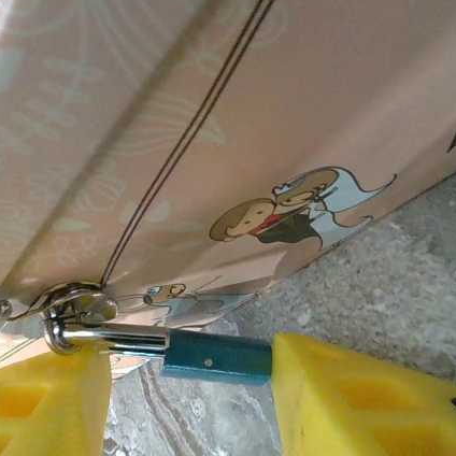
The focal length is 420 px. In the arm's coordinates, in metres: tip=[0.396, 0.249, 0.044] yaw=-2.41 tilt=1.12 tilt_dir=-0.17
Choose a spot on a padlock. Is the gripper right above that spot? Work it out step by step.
Padlock: at (217, 357)
Going straight down, the gripper lands at: (191, 357)
Error right in the picture ≈ 0.006 m
Error up in the picture ≈ 0.000 m
Picture right, in the arm's axes = (cos(yaw), sin(yaw)) = (cos(-2.41), sin(-2.41)) = (-0.744, -0.668)
Picture up, in the arm's axes = (-sin(yaw), cos(yaw)) = (0.668, -0.744)
Move = error right · picture right + error up · picture up = 0.006 · (-0.744, -0.668) + 0.000 · (0.668, -0.744) = (-0.004, -0.004) m
New position = tip + move = (0.396, 0.249) + (-0.004, -0.004) = (0.392, 0.245) m
Length of the move = √((-0.004)² + (-0.004)²) = 0.006 m
Lined up (within 0.02 m)? 0.006 < 0.02, so yes
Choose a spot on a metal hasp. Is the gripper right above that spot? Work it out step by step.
Metal hasp: at (69, 311)
Going straight down, the gripper lands at: (191, 357)
Error right in the picture ≈ -0.004 m
Error up in the picture ≈ 0.009 m
Picture right, in the arm's axes = (cos(yaw), sin(yaw)) = (cos(-2.41), sin(-2.41)) = (-0.744, -0.668)
Picture up, in the arm's axes = (-sin(yaw), cos(yaw)) = (0.668, -0.744)
Move = error right · picture right + error up · picture up = -0.004 · (-0.744, -0.668) + 0.009 · (0.668, -0.744) = (0.009, -0.004) m
New position = tip + move = (0.396, 0.249) + (0.009, -0.004) = (0.405, 0.245) m
Length of the move = √(0.009² + (-0.004)²) = 0.010 m
Lined up (within 0.02 m)? 0.010 < 0.02, so yes
